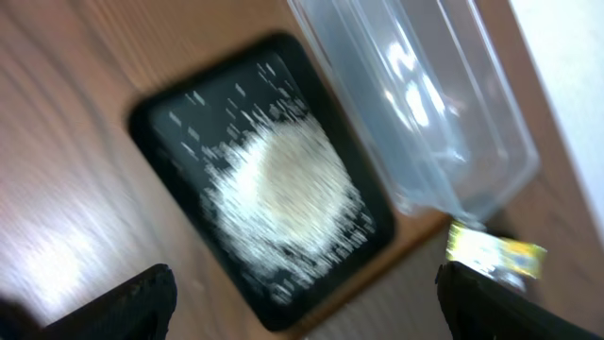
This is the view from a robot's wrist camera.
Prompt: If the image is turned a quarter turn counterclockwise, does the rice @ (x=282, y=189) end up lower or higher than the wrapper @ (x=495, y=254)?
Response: lower

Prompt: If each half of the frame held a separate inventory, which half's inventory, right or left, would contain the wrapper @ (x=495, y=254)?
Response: right

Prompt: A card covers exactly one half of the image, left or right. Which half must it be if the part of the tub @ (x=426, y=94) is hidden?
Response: right

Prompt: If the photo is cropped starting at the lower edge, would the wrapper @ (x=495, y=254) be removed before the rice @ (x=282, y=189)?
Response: yes

